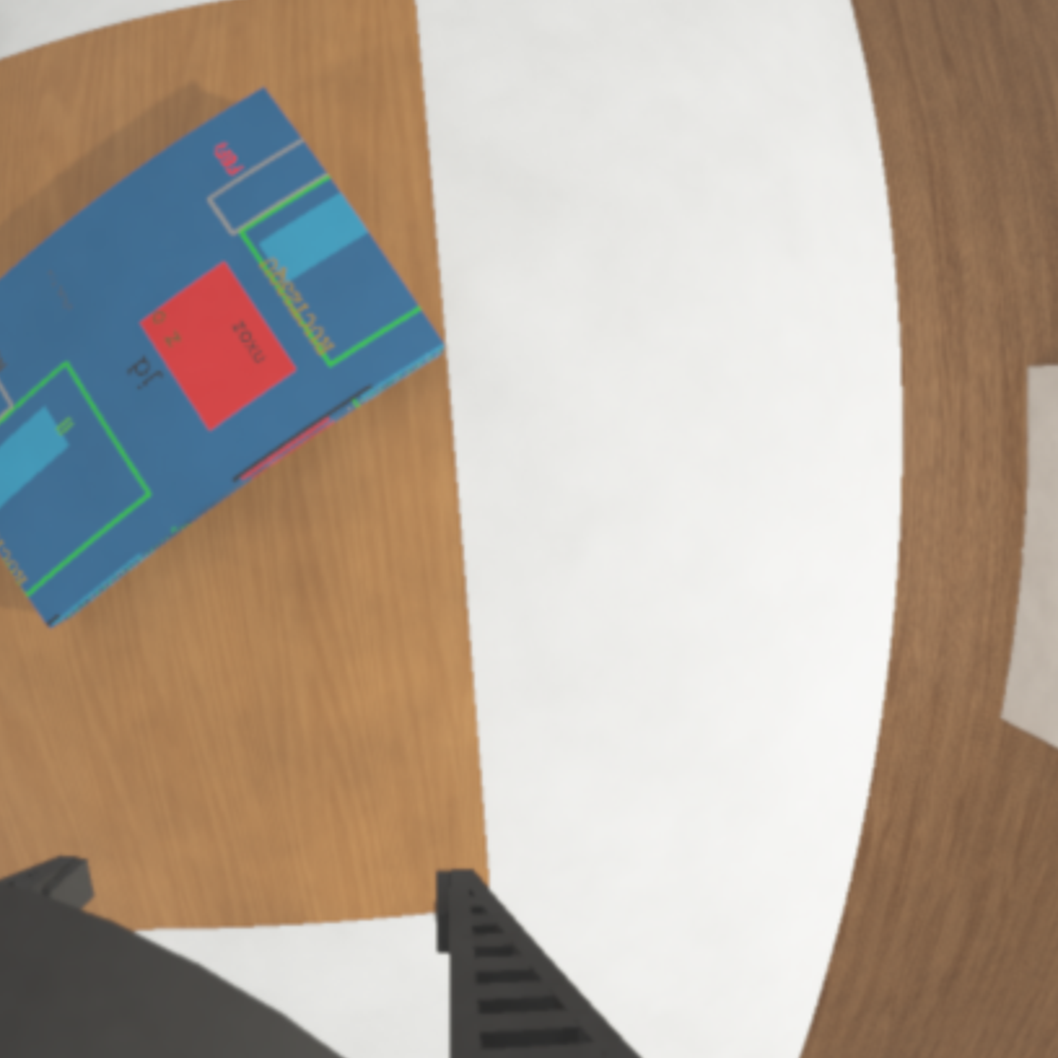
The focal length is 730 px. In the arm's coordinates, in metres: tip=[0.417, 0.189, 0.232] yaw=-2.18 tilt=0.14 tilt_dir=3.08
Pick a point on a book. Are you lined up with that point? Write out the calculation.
Book: pixel (164, 353)
Where the gripper would land: (326, 649)
Error right in the image ≈ -0.053 m
Error up in the image ≈ 0.119 m
Image right, in the arm's axes = (cos(yaw), sin(yaw)) = (cos(-2.18), sin(-2.18)) = (-0.572, -0.820)
Image up, in the arm's axes = (-sin(yaw), cos(yaw)) = (0.820, -0.572)
Move = error right · image right + error up · image up = -0.053 · (-0.572, -0.820) + 0.119 · (0.820, -0.572) = (0.128, -0.025) m
Goal = tip + move = (0.417, 0.189) + (0.128, -0.025) = (0.545, 0.164) m
Length of the move = √(0.128² + (-0.025)²) = 0.130 m
Lined up (within 0.02 m)? 0.130 ≥ 0.02, so no
